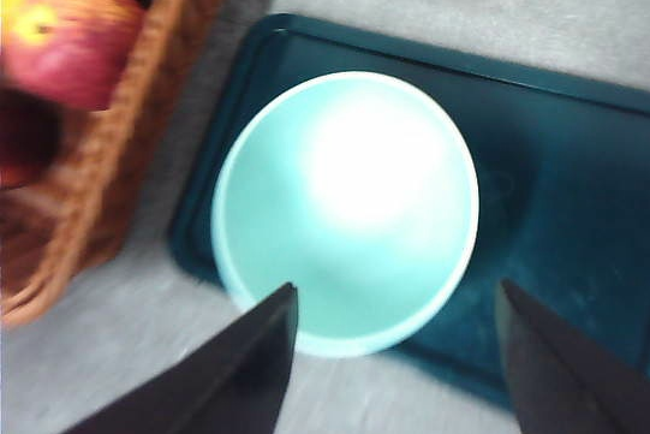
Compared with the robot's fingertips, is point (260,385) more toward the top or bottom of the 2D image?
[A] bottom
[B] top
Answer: [A]
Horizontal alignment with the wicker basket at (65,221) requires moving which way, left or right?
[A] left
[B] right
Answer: [A]
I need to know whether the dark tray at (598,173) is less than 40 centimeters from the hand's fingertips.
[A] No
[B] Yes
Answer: [B]
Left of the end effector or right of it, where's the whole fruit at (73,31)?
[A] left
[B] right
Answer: [A]
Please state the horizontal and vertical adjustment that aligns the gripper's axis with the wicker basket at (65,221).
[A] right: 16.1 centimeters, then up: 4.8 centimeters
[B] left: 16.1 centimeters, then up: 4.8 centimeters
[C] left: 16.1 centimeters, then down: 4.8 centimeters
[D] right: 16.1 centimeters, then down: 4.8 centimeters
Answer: [C]
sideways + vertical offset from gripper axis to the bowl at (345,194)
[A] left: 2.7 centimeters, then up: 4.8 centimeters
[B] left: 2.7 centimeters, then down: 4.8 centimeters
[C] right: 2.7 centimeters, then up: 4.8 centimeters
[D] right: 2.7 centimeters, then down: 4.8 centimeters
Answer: [B]
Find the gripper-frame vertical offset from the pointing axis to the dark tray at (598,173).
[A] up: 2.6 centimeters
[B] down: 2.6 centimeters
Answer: [B]
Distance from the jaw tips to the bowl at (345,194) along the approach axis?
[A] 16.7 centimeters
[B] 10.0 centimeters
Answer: [A]
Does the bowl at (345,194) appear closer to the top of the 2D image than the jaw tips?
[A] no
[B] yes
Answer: [B]
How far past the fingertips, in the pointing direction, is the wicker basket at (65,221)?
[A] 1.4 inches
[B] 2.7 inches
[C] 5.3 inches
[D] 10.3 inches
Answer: [C]
